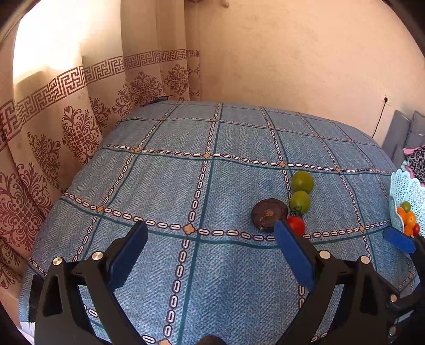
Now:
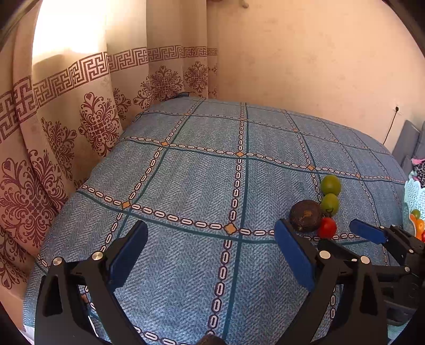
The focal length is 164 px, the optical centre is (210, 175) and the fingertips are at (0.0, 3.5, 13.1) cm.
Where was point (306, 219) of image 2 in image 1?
[268, 218]
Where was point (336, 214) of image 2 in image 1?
[309, 211]
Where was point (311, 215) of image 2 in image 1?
[273, 215]
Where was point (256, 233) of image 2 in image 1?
[215, 233]
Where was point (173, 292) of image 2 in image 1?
[136, 287]
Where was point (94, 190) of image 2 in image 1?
[74, 197]
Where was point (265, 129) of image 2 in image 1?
[237, 128]
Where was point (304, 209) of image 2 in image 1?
[266, 208]
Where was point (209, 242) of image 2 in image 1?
[168, 242]
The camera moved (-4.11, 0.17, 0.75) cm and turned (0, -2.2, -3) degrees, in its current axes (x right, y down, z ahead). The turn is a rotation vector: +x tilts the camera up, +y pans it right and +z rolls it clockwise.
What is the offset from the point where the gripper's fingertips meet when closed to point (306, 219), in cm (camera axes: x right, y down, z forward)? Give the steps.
Same point in image 1: (268, 218)
Lens distortion: too large to triangulate
Depth by eye ≈ 15.3 cm
Right of the camera ≈ 10.5 cm
Down from the camera ≈ 4.8 cm
Offset = (right, down, depth) − fingertips = (10.5, 4.8, 15.3) − (0.0, 3.5, 13.1) = (10.5, 1.3, 2.2) cm
Between the fingers? no
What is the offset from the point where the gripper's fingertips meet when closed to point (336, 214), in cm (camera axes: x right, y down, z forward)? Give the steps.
Same point in image 1: (309, 211)
Lens distortion: too large to triangulate
Depth by eye ≈ 17.7 cm
Right of the camera ≈ 18.0 cm
Down from the camera ≈ 5.5 cm
Offset = (right, down, depth) − fingertips = (18.0, 5.5, 17.7) − (0.0, 3.5, 13.1) = (18.0, 2.0, 4.6) cm
Between the fingers? no
